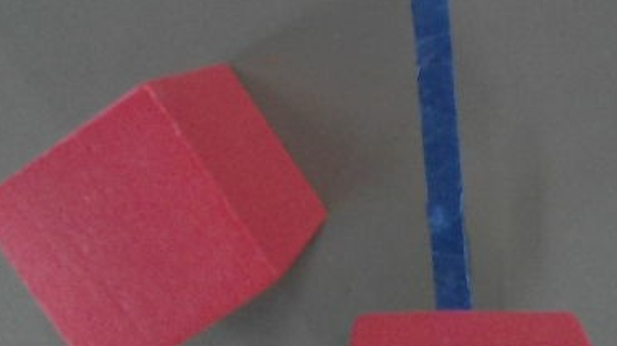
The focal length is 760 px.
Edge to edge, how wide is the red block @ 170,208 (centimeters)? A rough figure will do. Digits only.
6
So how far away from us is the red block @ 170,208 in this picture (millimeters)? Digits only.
146
